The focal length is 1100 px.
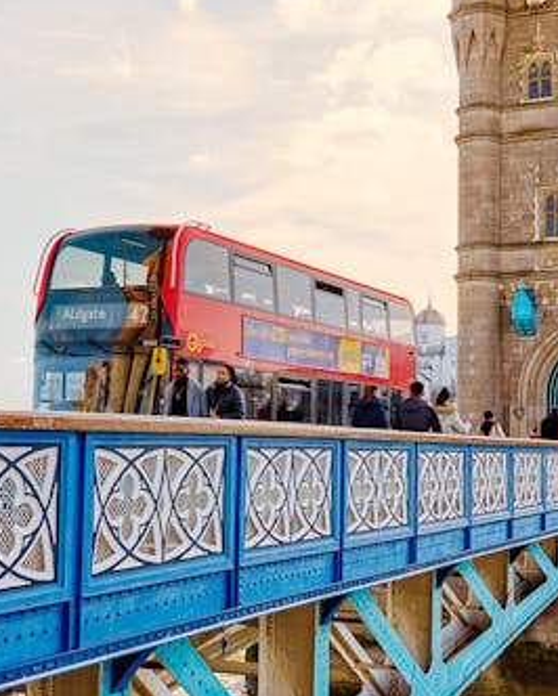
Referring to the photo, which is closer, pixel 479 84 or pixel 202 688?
pixel 202 688

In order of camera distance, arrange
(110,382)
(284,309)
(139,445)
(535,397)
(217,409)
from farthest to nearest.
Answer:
1. (535,397)
2. (284,309)
3. (110,382)
4. (217,409)
5. (139,445)

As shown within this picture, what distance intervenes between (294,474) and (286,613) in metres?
1.11

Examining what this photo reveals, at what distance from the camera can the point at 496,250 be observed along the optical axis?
109 ft

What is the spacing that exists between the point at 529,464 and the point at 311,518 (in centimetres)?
540

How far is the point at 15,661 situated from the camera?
3885 mm

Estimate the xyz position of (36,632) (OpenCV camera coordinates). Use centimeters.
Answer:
(-86, 101, 400)

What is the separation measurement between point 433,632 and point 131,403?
20.8ft

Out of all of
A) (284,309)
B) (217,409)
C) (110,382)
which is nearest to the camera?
(217,409)

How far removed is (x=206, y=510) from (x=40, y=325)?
1029cm

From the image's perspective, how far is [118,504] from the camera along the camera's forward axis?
446 centimetres

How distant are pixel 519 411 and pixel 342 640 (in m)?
25.5

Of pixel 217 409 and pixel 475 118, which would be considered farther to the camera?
pixel 475 118

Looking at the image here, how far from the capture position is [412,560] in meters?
7.73

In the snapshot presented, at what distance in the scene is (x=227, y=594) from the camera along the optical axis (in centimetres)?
533

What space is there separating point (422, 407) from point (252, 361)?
5.86 metres

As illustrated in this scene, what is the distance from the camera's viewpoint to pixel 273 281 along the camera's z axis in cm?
1656

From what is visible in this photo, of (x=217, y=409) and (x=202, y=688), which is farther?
(x=217, y=409)

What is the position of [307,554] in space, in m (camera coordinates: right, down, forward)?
(0.16, 1.14, 6.14)

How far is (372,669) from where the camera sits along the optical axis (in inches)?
310

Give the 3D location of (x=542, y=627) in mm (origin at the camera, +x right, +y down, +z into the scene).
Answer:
(6076, 6445, 25557)

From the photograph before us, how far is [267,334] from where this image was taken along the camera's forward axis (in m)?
16.4

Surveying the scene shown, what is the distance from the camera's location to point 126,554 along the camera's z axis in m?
4.49
